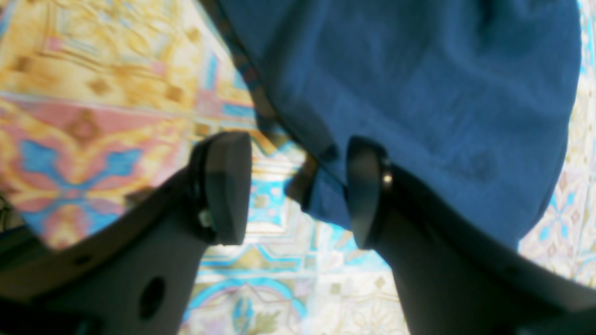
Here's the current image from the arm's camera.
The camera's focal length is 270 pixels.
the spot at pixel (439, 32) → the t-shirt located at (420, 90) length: 4 centimetres
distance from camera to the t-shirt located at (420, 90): 17 centimetres
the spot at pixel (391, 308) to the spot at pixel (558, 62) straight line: 23 centimetres
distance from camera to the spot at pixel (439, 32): 17 centimetres
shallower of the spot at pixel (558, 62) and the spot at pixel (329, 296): the spot at pixel (329, 296)
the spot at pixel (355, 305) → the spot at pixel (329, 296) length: 2 centimetres
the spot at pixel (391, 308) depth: 19 centimetres
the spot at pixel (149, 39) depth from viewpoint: 13 centimetres
